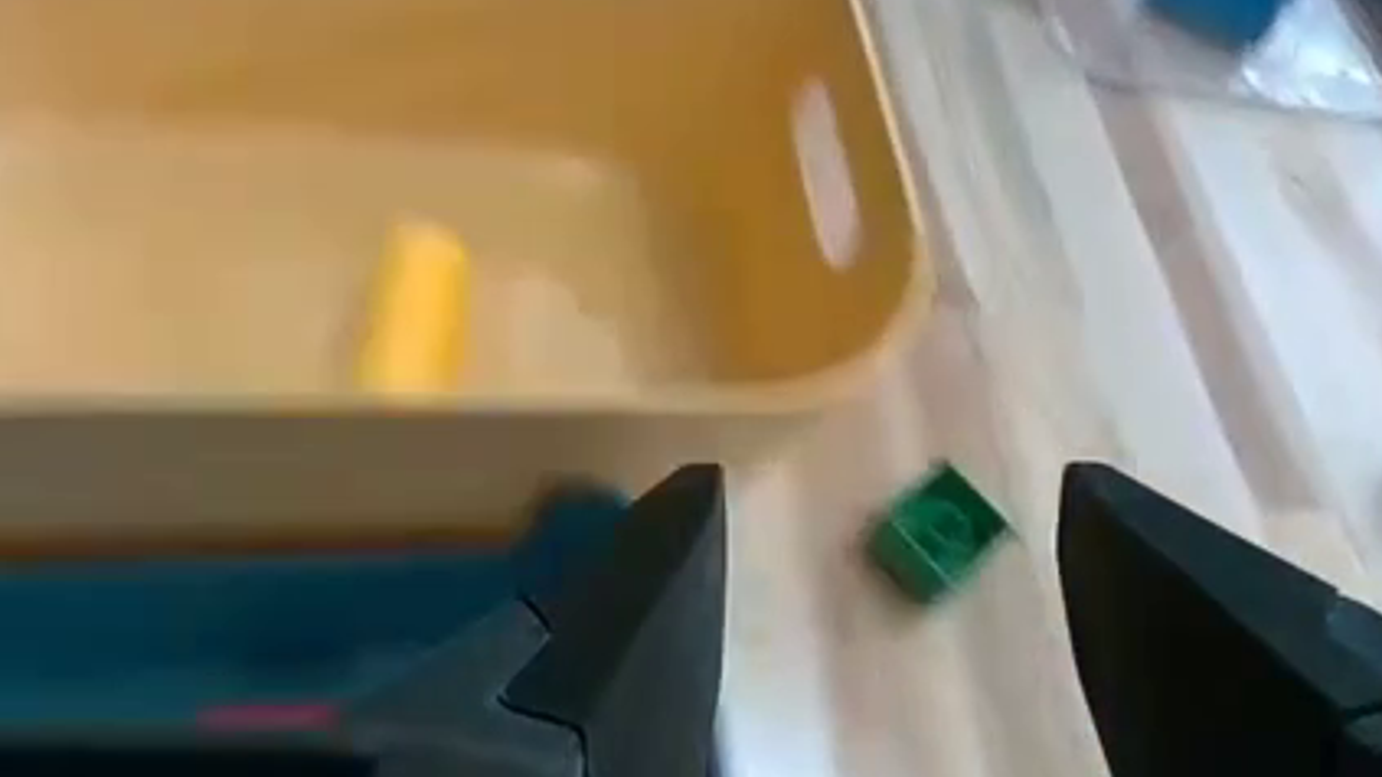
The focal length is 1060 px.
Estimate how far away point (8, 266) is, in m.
0.298
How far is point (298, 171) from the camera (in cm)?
34.1
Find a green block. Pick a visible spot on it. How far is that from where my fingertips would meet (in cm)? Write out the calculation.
Where the fingertips would meet: pixel (889, 509), depth ≈ 10.9 cm
Green block: pixel (939, 533), depth ≈ 32.5 cm
Forward = object depth − fingertip depth = 32.5 − 10.9 = 21.6 cm
Right of the fingertips ≈ 3.6 cm
Down from the fingertips ≈ 4.4 cm
Total distance = √(forward² + right² + down²) = √(21.6² + 3.6² + 4.4²) = 22.3 cm
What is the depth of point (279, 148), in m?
0.343
